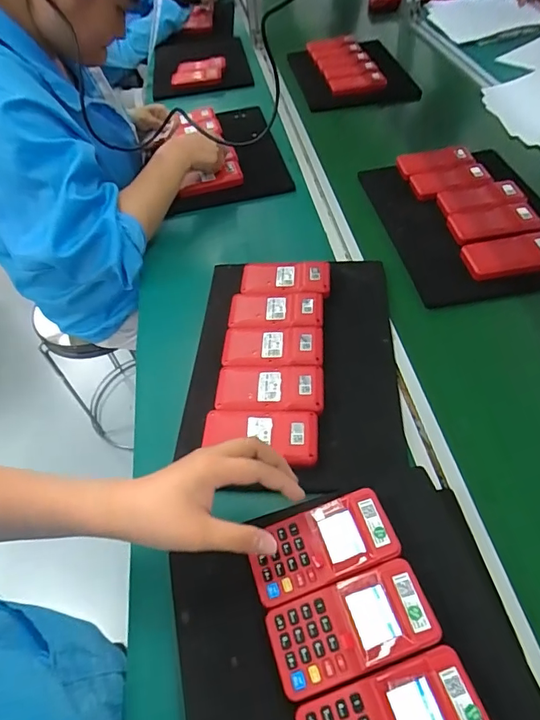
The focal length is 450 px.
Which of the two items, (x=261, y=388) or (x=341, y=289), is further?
(x=341, y=289)

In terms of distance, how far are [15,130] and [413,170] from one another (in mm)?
576

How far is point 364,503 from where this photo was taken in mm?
392

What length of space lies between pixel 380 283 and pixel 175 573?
1.422 ft

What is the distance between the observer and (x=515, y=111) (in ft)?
2.761

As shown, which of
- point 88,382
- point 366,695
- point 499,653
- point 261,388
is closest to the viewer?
point 366,695

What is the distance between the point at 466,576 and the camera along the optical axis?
1.280 ft

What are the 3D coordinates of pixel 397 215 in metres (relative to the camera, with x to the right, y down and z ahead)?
(0.198, -0.225, 0.700)

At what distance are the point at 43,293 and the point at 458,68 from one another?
111.7 cm

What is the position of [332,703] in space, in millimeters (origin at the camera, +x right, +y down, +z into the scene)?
(44, 241, 316)

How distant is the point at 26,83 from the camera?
0.623 m

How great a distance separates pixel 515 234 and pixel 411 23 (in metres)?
0.709

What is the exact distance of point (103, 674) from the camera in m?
0.374

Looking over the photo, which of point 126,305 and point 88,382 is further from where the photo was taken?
point 88,382

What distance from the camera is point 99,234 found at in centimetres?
63.9

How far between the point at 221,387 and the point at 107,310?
1.600 feet

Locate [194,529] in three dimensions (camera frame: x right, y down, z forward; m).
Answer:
(-0.056, 0.126, 0.334)

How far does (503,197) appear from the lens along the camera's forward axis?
2.132 feet

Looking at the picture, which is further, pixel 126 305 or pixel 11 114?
pixel 126 305

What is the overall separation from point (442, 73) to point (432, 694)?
1.310m

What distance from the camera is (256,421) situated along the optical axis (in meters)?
0.493

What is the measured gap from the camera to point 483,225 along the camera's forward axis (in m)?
0.636

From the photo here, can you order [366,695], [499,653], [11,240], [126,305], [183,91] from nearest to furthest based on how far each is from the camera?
[366,695]
[499,653]
[11,240]
[126,305]
[183,91]
